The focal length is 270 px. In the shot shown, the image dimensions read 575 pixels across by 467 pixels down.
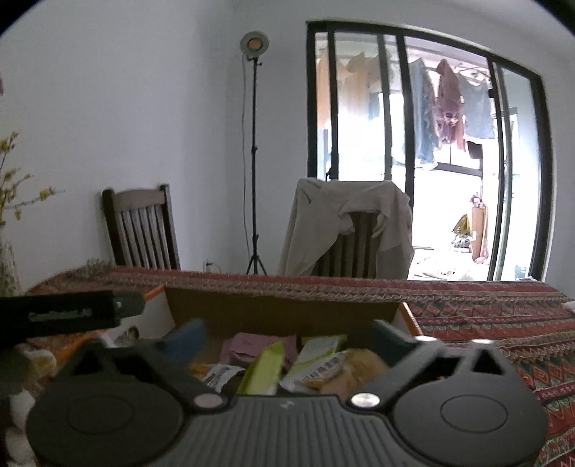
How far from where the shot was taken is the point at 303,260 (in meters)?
1.13

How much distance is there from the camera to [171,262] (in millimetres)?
1119

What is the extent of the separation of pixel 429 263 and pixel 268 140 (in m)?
2.50

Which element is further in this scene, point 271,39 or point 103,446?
point 271,39

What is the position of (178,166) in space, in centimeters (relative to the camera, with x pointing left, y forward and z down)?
(55.0, 120.2, -46.7)

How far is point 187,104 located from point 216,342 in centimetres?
132.9

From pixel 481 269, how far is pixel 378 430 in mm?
3580

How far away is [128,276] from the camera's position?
0.58 meters

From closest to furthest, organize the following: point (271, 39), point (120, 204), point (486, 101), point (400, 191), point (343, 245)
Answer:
point (120, 204)
point (400, 191)
point (343, 245)
point (271, 39)
point (486, 101)

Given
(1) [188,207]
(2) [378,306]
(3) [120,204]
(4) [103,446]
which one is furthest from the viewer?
(1) [188,207]

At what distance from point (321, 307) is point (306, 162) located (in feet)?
5.41

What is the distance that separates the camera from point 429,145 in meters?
2.04

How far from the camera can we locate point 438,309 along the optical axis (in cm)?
41.8

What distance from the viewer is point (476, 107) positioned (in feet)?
6.60

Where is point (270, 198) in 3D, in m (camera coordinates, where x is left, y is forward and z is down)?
(0.123, 1.803, -0.420)

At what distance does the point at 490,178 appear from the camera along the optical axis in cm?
282.1

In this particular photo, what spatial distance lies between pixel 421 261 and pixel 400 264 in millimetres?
2453

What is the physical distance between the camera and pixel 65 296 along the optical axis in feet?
0.35

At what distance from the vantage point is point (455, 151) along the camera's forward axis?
9.540 feet

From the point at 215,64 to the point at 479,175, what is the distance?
11.754ft

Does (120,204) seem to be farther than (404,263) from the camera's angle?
No

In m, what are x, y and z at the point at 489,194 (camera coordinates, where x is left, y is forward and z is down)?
(-2.828, 2.891, -0.923)

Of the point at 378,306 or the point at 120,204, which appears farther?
the point at 120,204
